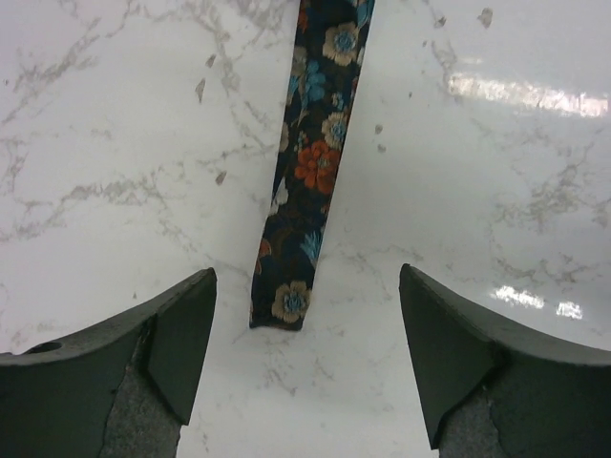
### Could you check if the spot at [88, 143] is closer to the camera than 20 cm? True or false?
false

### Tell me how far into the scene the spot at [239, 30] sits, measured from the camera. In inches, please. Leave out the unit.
9.8

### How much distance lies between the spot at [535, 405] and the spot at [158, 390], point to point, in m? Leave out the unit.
0.082

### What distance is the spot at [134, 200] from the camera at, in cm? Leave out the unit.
27.5

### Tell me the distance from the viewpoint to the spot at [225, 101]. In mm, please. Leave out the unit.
253

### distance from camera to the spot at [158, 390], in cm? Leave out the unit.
9.3

